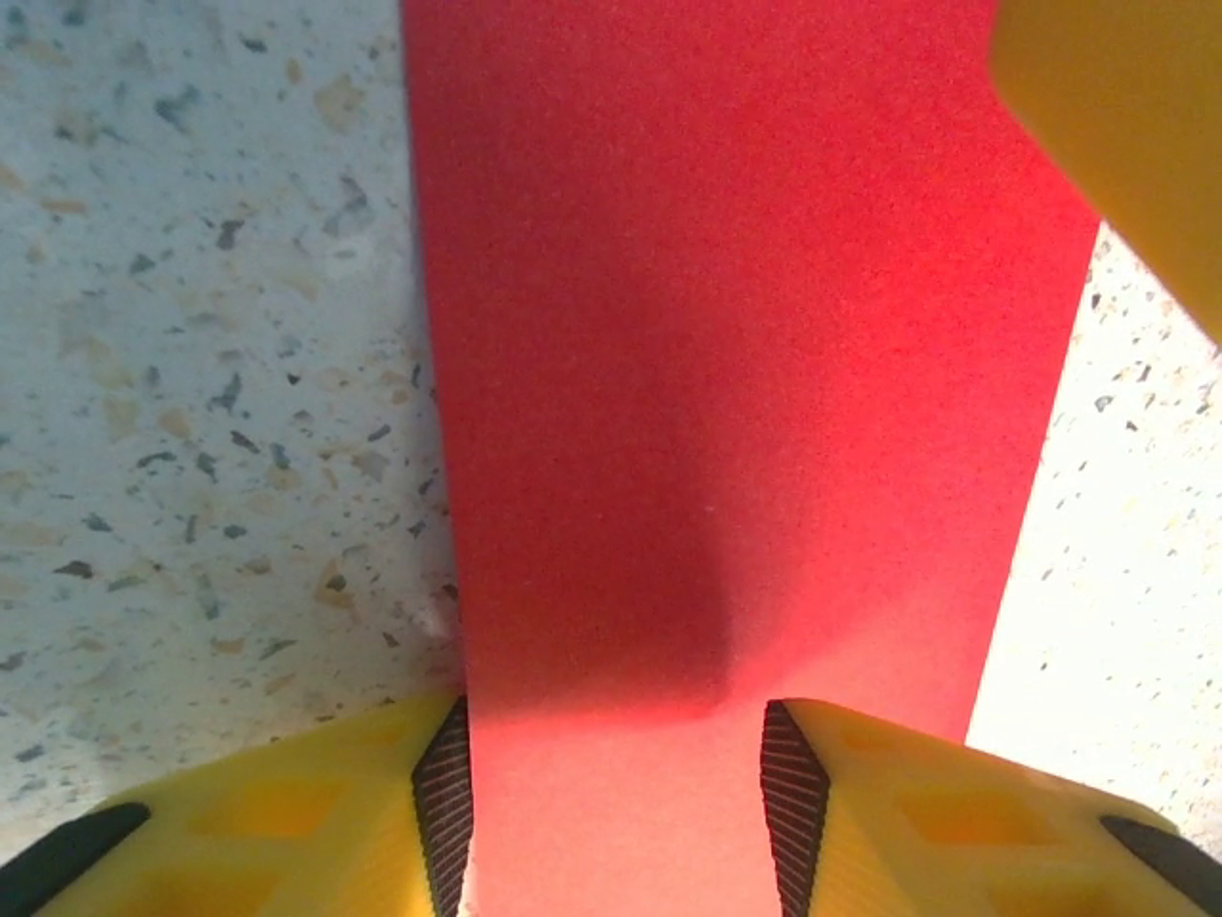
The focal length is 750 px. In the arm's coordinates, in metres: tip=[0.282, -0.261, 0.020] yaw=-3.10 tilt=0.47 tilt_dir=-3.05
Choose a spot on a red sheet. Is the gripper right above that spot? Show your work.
Red sheet: pixel (757, 262)
Going straight down, the gripper lands at: (596, 692)
Offset right in the image ≈ 0.020 m
Offset up in the image ≈ 0.054 m
Image right, in the arm's axes = (cos(yaw), sin(yaw)) = (cos(-3.10), sin(-3.10)) = (-0.999, -0.042)
Image up, in the arm's axes = (-sin(yaw), cos(yaw)) = (0.042, -0.999)
Move = offset right · image right + offset up · image up = 0.020 · (-0.999, -0.042) + 0.054 · (0.042, -0.999) = (-0.018, -0.055) m
New position = tip + move = (0.282, -0.261) + (-0.018, -0.055) = (0.264, -0.316) m
Length of the move = √((-0.018)² + (-0.055)²) = 0.058 m
Lined up (within 0.02 m)? 0.058 ≥ 0.02, so no
